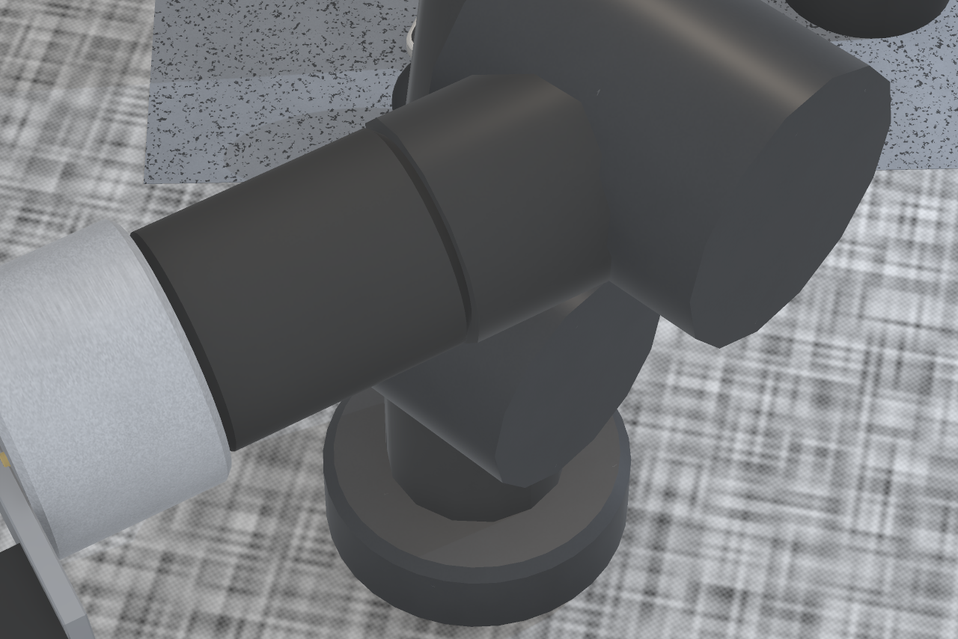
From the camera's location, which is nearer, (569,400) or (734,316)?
(734,316)

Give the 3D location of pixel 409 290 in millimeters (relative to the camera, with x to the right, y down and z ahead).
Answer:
(-17, -7, 688)

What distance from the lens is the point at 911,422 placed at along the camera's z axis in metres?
1.041

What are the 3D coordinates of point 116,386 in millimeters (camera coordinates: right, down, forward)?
(-86, 16, 663)

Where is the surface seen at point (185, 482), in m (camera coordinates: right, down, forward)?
(-0.072, 0.040, 0.684)

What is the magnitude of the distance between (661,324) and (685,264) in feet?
1.250

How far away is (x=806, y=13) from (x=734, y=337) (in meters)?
0.466

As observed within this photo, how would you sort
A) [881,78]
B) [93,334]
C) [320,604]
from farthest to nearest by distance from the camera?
[320,604] > [881,78] > [93,334]

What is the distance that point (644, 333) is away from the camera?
0.931m

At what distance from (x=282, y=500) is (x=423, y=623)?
74mm

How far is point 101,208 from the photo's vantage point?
3.634 feet

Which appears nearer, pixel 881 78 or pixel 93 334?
pixel 93 334

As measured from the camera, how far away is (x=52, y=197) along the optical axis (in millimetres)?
1111

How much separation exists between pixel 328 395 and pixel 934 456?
39.4 centimetres

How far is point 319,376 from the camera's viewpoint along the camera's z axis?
689 mm

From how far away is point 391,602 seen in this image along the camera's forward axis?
0.984 metres

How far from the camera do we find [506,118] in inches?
27.48

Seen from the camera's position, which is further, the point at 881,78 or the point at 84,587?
the point at 84,587

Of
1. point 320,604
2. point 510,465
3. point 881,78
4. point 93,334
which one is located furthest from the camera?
point 320,604

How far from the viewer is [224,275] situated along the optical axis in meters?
0.678

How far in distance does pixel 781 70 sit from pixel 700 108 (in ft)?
0.075

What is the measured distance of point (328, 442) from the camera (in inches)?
39.15

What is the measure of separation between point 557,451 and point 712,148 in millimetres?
262
